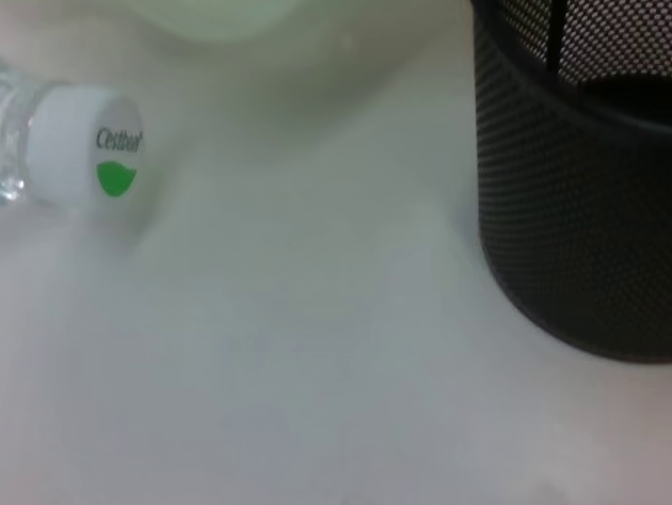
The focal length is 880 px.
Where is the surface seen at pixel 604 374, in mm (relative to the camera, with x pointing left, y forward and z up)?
(-66, 220, -30)

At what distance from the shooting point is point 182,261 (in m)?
0.25

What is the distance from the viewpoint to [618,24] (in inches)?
8.97

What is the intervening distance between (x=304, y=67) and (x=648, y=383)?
0.446ft

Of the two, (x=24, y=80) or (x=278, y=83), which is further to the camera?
(x=278, y=83)

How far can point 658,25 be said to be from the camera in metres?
0.23

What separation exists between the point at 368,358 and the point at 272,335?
2.7 centimetres

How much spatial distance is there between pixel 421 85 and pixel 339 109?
2.6 cm

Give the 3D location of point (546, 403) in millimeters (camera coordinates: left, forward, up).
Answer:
(-51, 219, -37)

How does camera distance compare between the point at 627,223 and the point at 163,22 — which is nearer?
the point at 627,223

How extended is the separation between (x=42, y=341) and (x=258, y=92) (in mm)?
98

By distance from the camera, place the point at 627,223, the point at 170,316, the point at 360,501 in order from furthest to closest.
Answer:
the point at 170,316, the point at 360,501, the point at 627,223

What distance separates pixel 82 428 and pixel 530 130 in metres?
0.15

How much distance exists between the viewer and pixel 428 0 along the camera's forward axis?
10.89 inches

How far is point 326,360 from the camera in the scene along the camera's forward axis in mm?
233

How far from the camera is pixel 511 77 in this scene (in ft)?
0.48

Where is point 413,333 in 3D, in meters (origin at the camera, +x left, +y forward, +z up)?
(-0.020, 0.232, -0.021)

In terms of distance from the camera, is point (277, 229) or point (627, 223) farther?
point (277, 229)

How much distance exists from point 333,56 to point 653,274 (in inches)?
5.23

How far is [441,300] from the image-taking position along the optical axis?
23.4cm

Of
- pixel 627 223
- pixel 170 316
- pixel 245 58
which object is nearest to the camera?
pixel 627 223

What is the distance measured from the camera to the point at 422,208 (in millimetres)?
246

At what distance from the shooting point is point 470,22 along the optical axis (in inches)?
10.66
